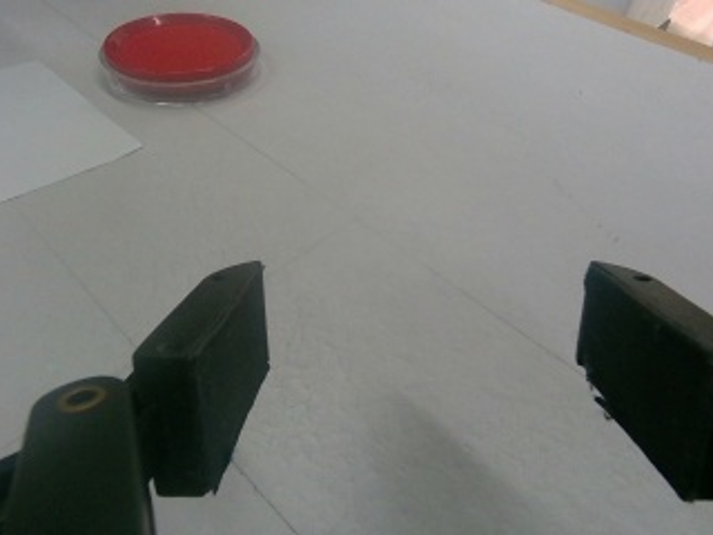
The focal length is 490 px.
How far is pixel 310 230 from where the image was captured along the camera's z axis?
18.9 cm

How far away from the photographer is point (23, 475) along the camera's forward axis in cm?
5.3

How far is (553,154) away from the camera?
0.233 meters

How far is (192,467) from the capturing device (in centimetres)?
7.0

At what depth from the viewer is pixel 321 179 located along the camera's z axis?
21.0 cm

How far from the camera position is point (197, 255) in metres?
0.177

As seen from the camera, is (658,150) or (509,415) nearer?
(509,415)

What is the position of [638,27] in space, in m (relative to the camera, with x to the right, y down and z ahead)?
(0.245, -0.208, 0.406)

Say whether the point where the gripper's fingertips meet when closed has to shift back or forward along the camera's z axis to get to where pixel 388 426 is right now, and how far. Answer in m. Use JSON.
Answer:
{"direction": "forward", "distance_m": 0.025}

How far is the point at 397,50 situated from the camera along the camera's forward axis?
301mm

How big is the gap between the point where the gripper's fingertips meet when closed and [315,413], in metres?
0.051

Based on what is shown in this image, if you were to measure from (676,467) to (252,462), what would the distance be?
98mm

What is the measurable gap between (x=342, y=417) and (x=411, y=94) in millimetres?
190

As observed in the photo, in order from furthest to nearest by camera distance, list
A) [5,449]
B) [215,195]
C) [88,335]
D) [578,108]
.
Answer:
[578,108] > [215,195] > [88,335] > [5,449]

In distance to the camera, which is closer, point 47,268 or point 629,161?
point 47,268

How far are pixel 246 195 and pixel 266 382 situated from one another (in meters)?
0.087

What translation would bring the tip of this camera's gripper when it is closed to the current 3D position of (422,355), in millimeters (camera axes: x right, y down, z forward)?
(7, 22, 41)

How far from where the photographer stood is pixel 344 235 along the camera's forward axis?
0.188 meters

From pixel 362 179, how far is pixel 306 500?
5.23 inches

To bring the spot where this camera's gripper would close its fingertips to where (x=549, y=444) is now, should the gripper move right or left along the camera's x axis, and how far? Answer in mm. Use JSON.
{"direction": "right", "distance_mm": 40}

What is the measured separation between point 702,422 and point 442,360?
9.1 cm

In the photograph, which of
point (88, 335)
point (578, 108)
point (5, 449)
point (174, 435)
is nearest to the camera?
point (174, 435)

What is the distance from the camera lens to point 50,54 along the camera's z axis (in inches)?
10.70

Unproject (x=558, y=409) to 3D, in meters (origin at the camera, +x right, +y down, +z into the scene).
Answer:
(0.061, 0.043, 0.142)

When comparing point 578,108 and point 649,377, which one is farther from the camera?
point 578,108

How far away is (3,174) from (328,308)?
0.483ft

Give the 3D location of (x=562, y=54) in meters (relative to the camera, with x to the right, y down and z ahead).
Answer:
(0.136, -0.140, 0.311)
